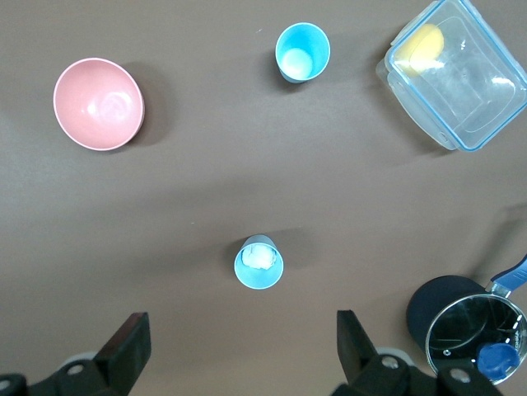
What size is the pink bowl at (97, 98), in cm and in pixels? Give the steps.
Actual span ~ 13.7 cm
Opposite edges: (67, 134), (128, 73)
Apparent span = sqrt((128 - 67)**2 + (134 - 73)**2) = 86 px
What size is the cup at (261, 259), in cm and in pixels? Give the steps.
Actual span ~ 8.2 cm
Opposite edges: (241, 281), (275, 246)
Apparent span = sqrt((275 - 241)**2 + (281 - 246)**2) = 49 px
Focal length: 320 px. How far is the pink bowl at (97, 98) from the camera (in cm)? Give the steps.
Distance = focal length * actual span / apparent span = 320 * 13.7 / 86 = 51.0 cm
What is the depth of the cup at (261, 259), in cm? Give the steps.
Distance = focal length * actual span / apparent span = 320 * 8.2 / 49 = 53.6 cm
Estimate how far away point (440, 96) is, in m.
0.48
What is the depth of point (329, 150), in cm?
54.6
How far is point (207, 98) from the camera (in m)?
0.53
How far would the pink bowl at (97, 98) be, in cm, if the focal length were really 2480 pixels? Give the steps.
Distance = focal length * actual span / apparent span = 2480 * 13.7 / 86 = 395.1 cm
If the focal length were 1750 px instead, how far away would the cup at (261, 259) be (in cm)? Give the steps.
Distance = focal length * actual span / apparent span = 1750 * 8.2 / 49 = 292.9 cm
